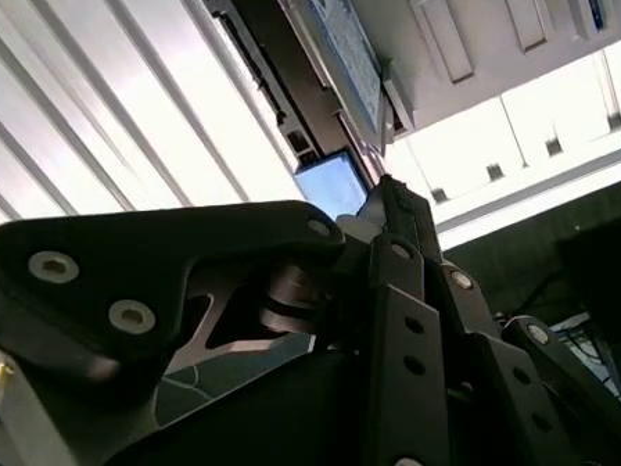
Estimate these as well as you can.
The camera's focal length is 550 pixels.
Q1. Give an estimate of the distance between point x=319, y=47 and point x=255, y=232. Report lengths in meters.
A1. Just about 0.105 m.

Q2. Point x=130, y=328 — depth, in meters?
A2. The camera is 0.076 m from point x=130, y=328.

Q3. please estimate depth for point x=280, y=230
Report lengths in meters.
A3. 0.110 m, roughly.

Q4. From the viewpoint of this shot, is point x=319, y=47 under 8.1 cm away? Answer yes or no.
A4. no

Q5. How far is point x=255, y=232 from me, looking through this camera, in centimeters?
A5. Looks like 10.6 cm.

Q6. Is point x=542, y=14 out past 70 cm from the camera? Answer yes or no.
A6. no

